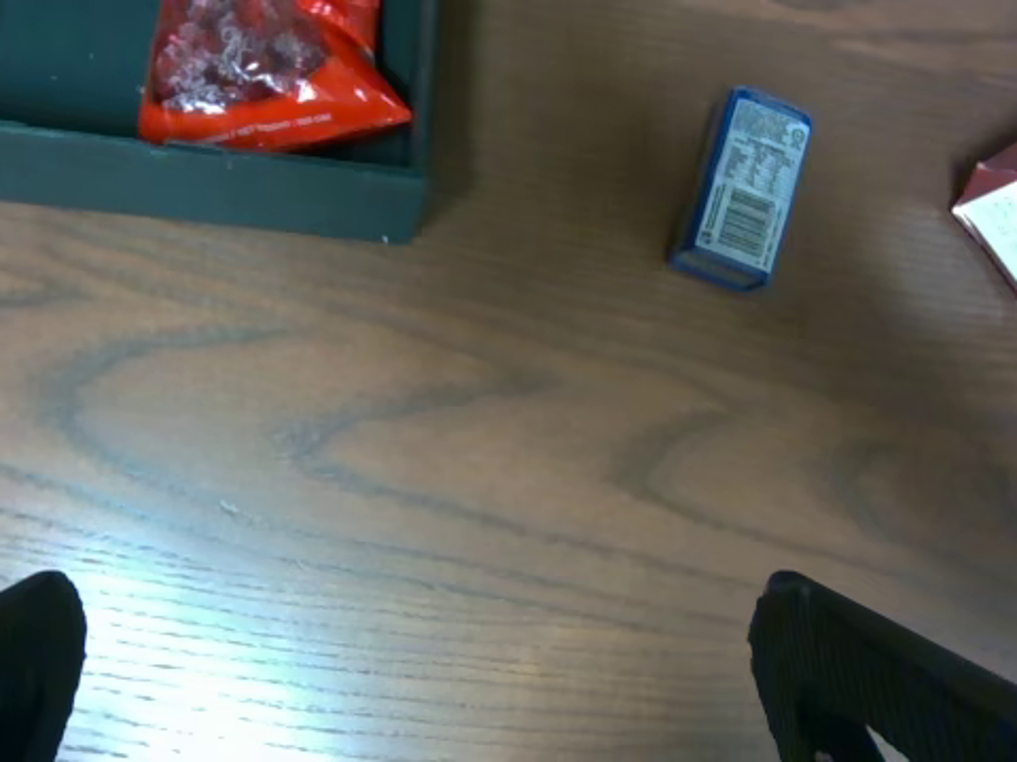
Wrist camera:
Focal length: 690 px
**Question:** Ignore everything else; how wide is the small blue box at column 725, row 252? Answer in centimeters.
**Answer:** 4.0 cm

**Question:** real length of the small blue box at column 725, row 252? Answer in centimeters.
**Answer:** 8.0 cm

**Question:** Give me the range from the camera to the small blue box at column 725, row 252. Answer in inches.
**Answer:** 11.0 in

